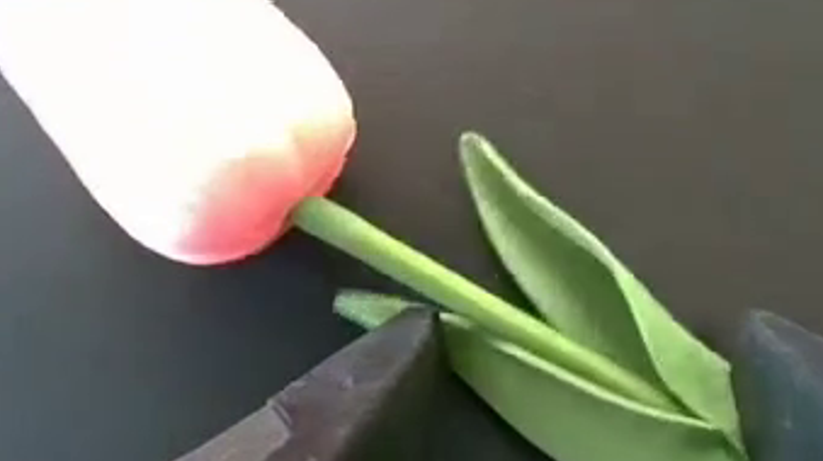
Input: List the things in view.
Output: Tulip, two gripper fingers, dark surface
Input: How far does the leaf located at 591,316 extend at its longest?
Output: 4.9cm
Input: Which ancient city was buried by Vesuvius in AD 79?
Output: Pompeii was buried by the eruption of Vesuvius in AD 79.
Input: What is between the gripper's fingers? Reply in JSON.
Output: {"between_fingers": "tulip stem and leaves"}
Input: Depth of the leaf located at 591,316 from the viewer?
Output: 10.2cm
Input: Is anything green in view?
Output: Yes, there is something green in view.
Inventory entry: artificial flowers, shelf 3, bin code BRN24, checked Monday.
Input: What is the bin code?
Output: The bin code is BRN24.
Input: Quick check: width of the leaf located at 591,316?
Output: 1.1cm
